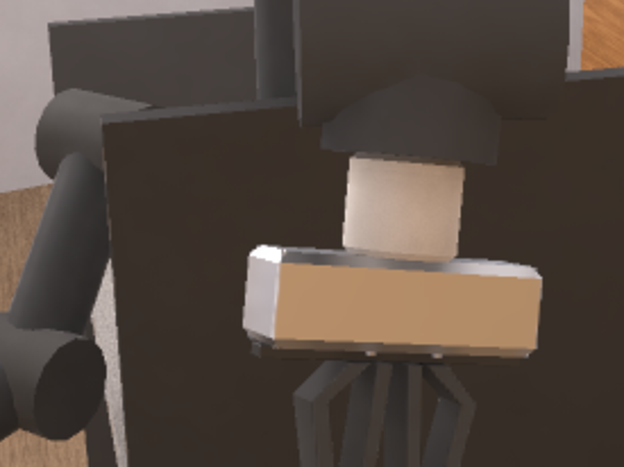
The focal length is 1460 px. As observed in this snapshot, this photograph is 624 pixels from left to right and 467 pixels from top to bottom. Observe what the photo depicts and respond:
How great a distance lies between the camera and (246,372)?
3.502ft

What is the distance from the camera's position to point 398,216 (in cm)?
65.5

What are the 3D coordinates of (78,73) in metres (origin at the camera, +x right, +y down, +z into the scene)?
(-0.332, -0.227, 2.061)

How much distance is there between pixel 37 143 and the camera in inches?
52.60

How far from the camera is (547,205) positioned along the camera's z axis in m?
1.068

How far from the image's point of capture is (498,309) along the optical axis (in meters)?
0.682

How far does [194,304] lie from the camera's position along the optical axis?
103.7 cm

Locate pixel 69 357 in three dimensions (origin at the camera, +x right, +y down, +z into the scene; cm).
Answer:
(-20.2, 10.3, 122.2)

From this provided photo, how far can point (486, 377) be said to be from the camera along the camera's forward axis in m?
1.115

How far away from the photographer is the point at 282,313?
2.103 ft

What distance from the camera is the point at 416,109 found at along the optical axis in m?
0.638
